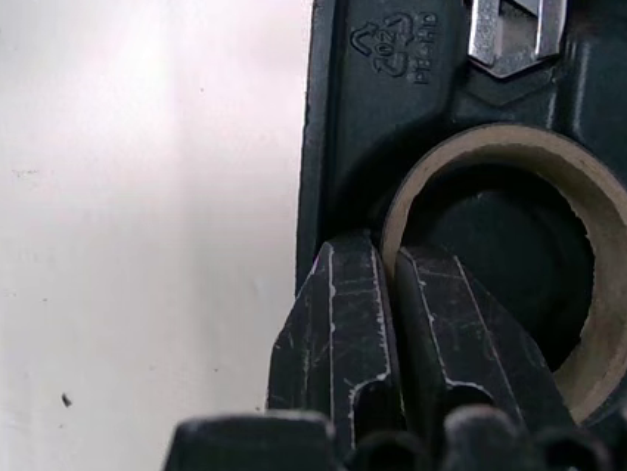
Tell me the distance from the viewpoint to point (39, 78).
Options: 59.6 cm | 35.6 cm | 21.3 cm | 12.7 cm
12.7 cm

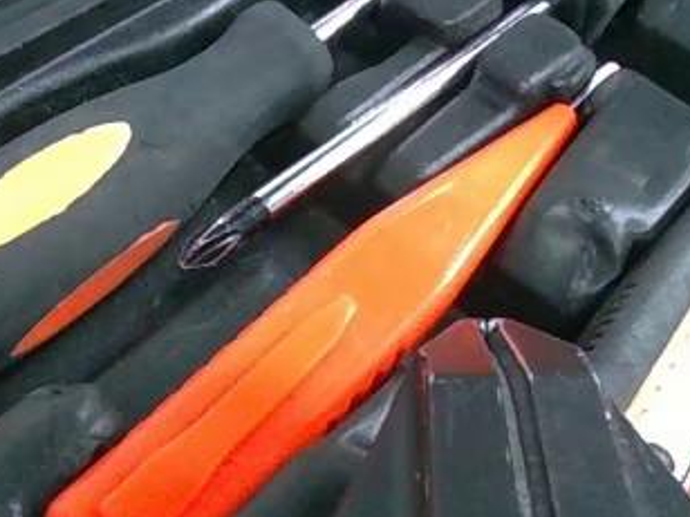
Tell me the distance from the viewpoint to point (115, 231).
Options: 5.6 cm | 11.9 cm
11.9 cm

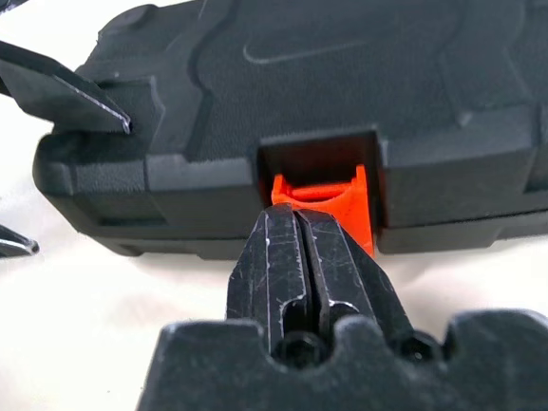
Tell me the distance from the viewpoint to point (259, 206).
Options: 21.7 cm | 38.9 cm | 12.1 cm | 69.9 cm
12.1 cm

